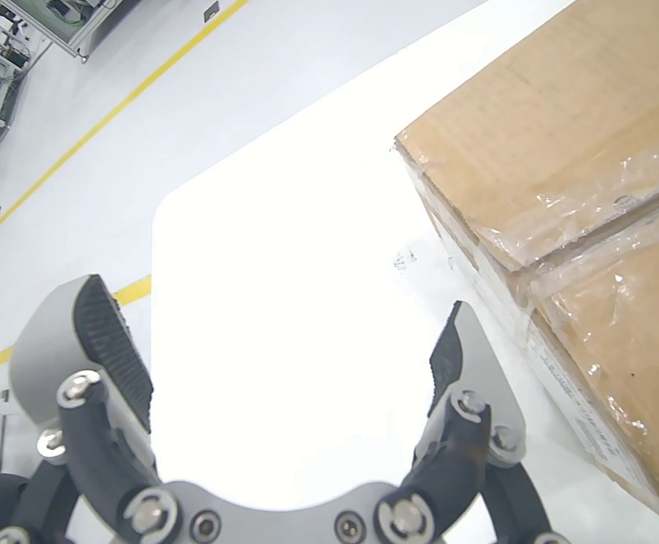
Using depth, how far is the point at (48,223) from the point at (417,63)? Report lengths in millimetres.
2523 millimetres

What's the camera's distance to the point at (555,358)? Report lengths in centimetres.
18.4 centimetres

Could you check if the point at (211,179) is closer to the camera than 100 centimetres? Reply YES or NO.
YES

